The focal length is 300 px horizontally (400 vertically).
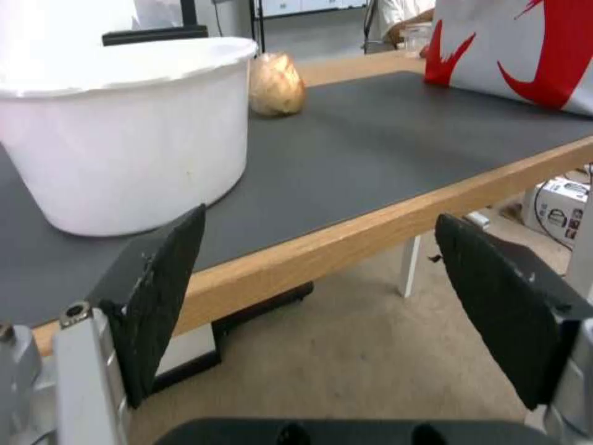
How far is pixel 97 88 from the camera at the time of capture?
0.625 feet

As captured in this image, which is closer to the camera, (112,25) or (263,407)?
(112,25)

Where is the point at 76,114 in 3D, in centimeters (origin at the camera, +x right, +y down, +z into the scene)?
(-14.8, -5.6, 20.1)

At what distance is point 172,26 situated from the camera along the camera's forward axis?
0.652 meters

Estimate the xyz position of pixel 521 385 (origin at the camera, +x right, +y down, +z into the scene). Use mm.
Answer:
(66, 36, 87)

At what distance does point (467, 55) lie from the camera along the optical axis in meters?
0.496

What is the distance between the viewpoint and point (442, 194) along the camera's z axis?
302 mm

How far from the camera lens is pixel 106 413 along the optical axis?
2.39 inches

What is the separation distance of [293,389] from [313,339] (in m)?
0.186

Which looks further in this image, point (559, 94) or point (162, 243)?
point (559, 94)

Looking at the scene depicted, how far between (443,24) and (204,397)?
1.058 meters

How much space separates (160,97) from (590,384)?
0.804 ft

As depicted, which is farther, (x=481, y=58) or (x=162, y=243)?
(x=481, y=58)

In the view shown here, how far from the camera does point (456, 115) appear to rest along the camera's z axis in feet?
1.461

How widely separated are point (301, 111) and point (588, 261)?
0.685 m

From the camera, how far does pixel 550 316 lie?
0.252ft

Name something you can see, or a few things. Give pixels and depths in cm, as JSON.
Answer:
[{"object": "ball", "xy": [275, 83], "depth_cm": 44.3}, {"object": "bowl", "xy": [123, 130], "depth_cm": 21.7}, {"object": "bag", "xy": [513, 49], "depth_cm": 43.1}]

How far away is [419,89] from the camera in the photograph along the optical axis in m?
0.565
